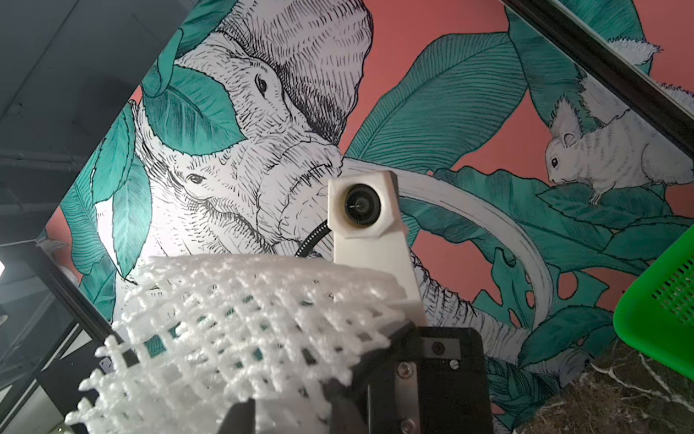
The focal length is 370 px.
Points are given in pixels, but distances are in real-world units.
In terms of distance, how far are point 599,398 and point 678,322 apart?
0.150 metres

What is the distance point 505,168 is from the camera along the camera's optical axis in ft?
2.321

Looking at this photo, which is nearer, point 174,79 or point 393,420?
point 393,420

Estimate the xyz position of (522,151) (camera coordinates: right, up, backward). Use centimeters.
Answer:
(30.0, 10.9, -70.4)

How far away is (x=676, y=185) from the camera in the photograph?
2.307 feet

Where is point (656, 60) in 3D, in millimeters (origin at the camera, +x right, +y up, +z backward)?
(450, 219, -617)

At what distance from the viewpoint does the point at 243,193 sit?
0.726m

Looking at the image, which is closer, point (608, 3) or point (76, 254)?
point (608, 3)

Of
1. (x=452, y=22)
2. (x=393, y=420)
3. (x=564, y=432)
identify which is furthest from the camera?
(x=452, y=22)

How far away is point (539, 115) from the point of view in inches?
27.48

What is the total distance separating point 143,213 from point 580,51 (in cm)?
85.9

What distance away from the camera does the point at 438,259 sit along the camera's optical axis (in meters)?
0.727

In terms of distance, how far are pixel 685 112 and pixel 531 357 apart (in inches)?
17.41

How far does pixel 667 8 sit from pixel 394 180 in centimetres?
55.8

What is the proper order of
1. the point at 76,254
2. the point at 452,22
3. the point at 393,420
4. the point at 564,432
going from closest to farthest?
the point at 393,420, the point at 564,432, the point at 452,22, the point at 76,254

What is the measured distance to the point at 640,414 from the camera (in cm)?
55.2

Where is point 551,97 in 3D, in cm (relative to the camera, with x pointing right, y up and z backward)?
(34.6, 19.5, -69.5)

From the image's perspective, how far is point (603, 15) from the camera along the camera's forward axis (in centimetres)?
61.3

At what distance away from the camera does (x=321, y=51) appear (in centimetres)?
68.9

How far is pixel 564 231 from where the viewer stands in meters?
0.714

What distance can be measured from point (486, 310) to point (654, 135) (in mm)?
384

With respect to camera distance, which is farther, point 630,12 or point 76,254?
point 76,254

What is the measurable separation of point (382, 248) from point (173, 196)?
0.653m
